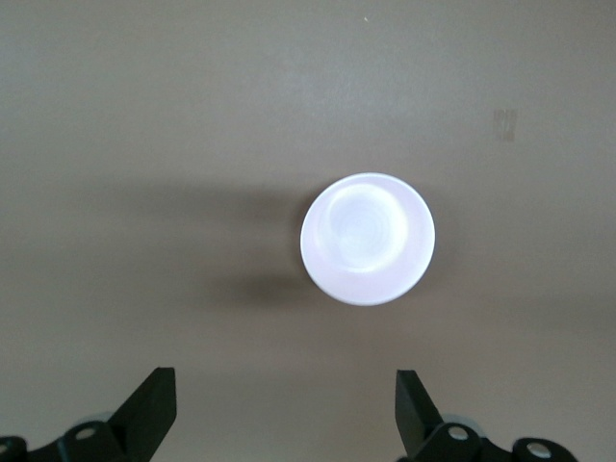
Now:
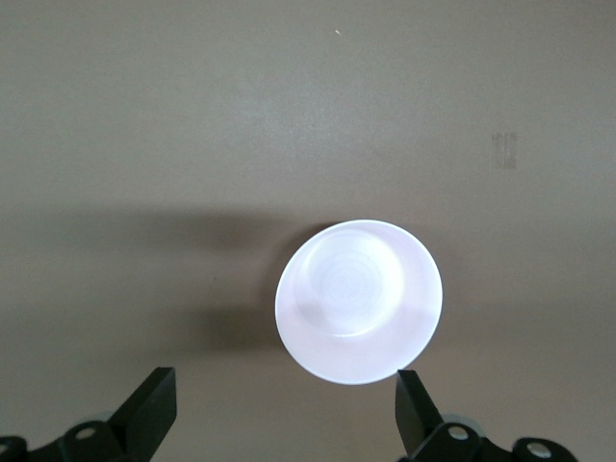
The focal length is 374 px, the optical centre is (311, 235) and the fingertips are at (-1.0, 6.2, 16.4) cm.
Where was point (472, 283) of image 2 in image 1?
[466, 237]
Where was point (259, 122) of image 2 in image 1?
[298, 93]
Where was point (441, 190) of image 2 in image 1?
[445, 155]
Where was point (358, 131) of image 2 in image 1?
[378, 103]
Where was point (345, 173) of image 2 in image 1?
[364, 137]
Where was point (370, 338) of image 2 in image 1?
[377, 273]
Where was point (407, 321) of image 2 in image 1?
[407, 261]
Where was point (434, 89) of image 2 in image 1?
[445, 70]
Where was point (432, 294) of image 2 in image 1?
[428, 240]
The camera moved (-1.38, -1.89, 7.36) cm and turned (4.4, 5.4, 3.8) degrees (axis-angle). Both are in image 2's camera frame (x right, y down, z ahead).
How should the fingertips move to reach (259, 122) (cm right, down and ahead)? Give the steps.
Same point in image 1: (298, 93)
Lens distortion: small
With the camera's turn undone = (298, 93) rotated by (-4.4, -5.4, -3.8) degrees = (255, 126)
Parallax in x = 255 − 259 = -4 px, too small to triangulate
Depth by eye ≈ 27.0 cm
Right of the camera = (x − centre x) × depth ÷ focal length = (259 − 311) × 27.0 ÷ 374 = -3.8 cm
Down from the camera = (y − centre y) × depth ÷ focal length = (122 − 235) × 27.0 ÷ 374 = -8.2 cm
From the fingertips = (right, down, depth) − fingertips = (-3.8, -8.2, 27.0) − (-1.0, 6.2, 16.4) = (-2.8, -14.4, 10.6) cm
Would the fingertips close on that exact spot? no
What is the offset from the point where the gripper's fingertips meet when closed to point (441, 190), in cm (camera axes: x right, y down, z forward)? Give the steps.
Same point in image 1: (445, 155)
Lens distortion: small
With the camera's turn undone = (445, 155) rotated by (-4.4, -5.4, -3.8) degrees = (401, 179)
Parallax in x = 401 − 441 = -40 px
Pixels from centre = 401 − 311 = 90 px
Depth = (focal length × move right − pixels from centre × move ahead) ÷ parallax = (374 × (-1.38) − 90 × 7.36) ÷ (-40) = (-516.12 − 662.4) ÷ (-40) = -1178.52 ÷ (-40) = 29.5 cm
Right of the camera = (x − centre x) × depth ÷ focal length = (441 − 311) × 29.5 ÷ 374 = 10.3 cm
Down from the camera = (y − centre y) × depth ÷ focal length = (190 − 235) × 29.5 ÷ 374 = -3.5 cm
From the fingertips = (right, down, depth) − fingertips = (10.3, -3.5, 29.5) − (-1.0, 6.2, 16.4) = (11.3, -9.7, 13.1) cm
Would the fingertips close on that exact spot? no
